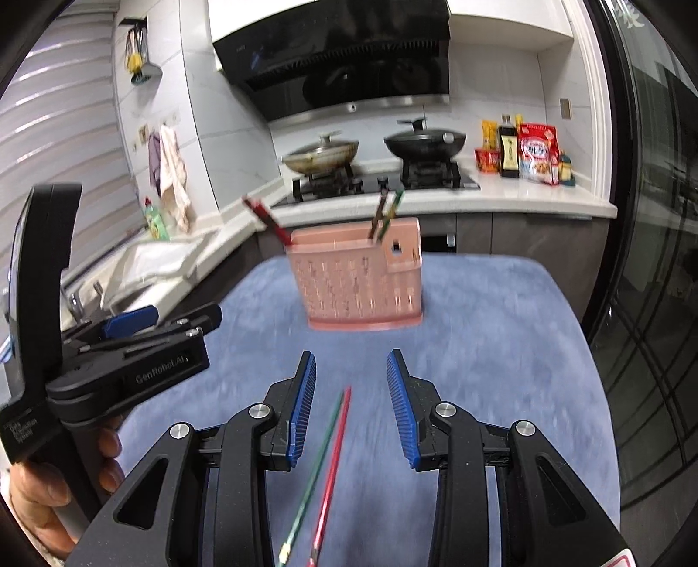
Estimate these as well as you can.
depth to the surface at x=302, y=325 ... 44.9 centimeters.
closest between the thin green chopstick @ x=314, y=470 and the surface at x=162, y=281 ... The thin green chopstick @ x=314, y=470.
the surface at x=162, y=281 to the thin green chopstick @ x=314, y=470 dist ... 61.3 centimeters.
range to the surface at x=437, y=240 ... 82.3 centimeters.
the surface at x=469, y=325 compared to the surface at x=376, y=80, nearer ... The surface at x=469, y=325.
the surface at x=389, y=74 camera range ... 86.5 centimeters.
